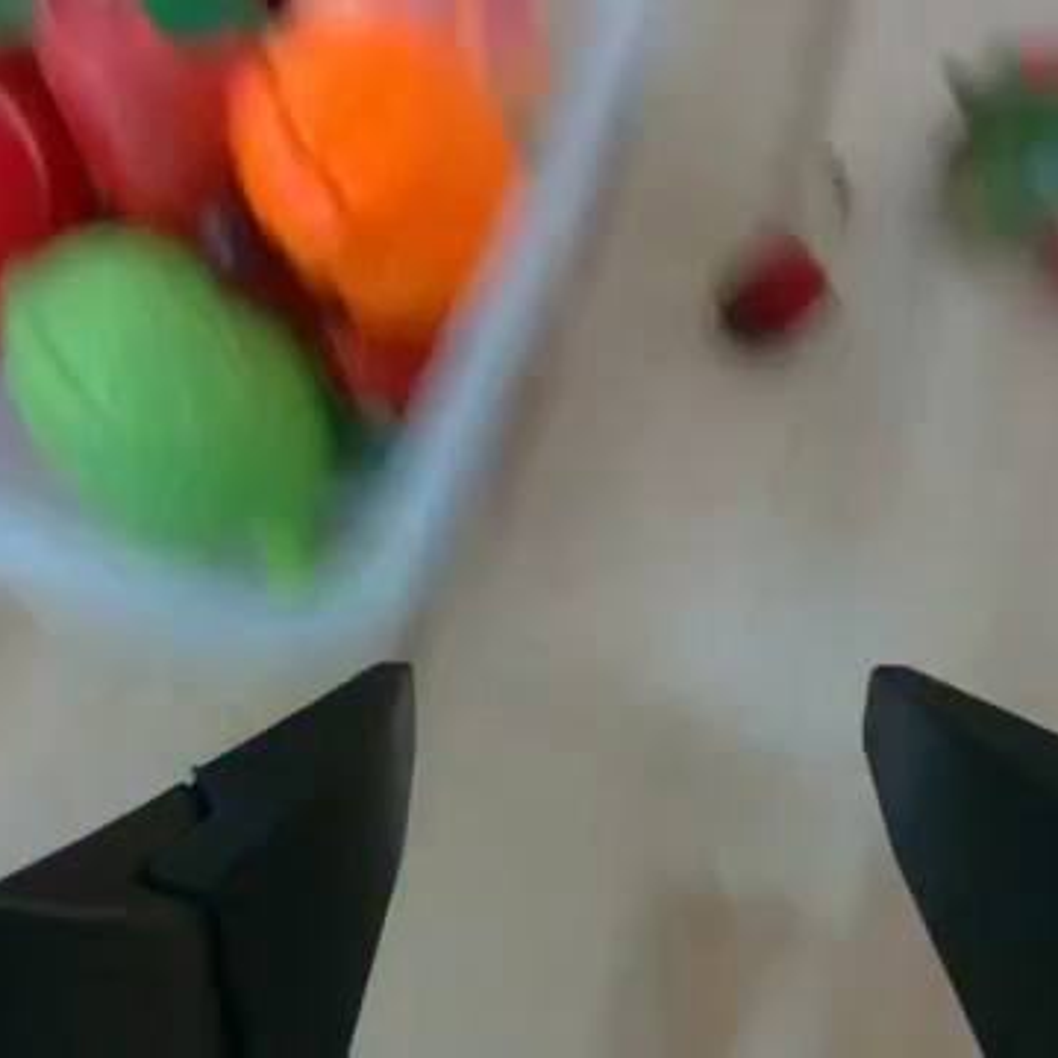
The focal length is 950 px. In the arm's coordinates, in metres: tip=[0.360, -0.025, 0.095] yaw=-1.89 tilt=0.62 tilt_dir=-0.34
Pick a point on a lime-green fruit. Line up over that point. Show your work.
Lime-green fruit: pixel (171, 398)
Going straight down, the gripper lands at: (600, 752)
Gap right in the picture: about -0.075 m
Gap up in the picture: about 0.055 m
Picture right, in the arm's axes = (cos(yaw), sin(yaw)) = (cos(-1.89), sin(-1.89)) = (-0.314, -0.949)
Picture up, in the arm's axes = (-sin(yaw), cos(yaw)) = (0.949, -0.314)
Move = gap right * picture right + gap up * picture up = -0.075 * (-0.314, -0.949) + 0.055 * (0.949, -0.314) = (0.076, 0.054) m
New position = tip + move = (0.360, -0.025) + (0.076, 0.054) = (0.436, 0.029) m
Length of the move = sqrt(0.076^2 + 0.054^2) = 0.093 m
Already lined up (within 0.02 m)? 0.093 >= 0.02, so no
